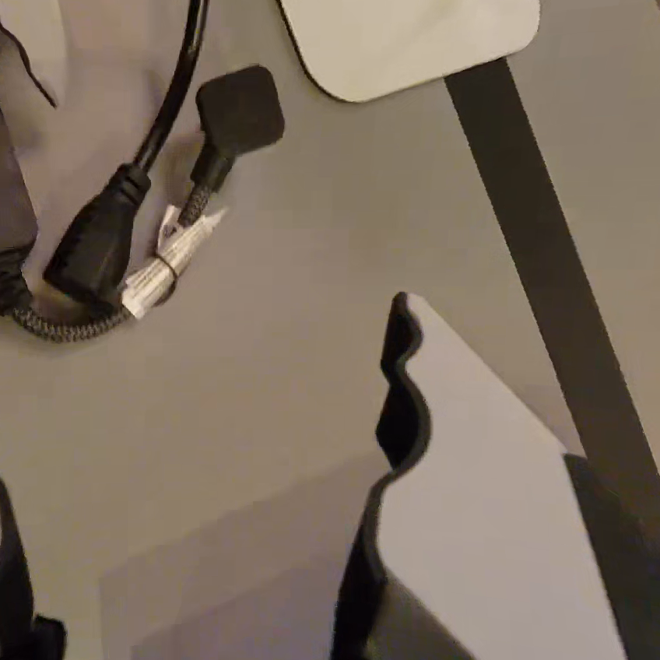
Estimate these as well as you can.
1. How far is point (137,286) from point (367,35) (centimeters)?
Approximately 19.2 cm.
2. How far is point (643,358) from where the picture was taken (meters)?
Its depth is about 0.440 m.
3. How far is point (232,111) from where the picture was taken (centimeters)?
Close to 26.6 cm.
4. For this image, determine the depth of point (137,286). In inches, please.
10.3 in, roughly.
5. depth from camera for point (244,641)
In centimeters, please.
Around 29.1 cm.
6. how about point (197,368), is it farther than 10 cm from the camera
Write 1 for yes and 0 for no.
1
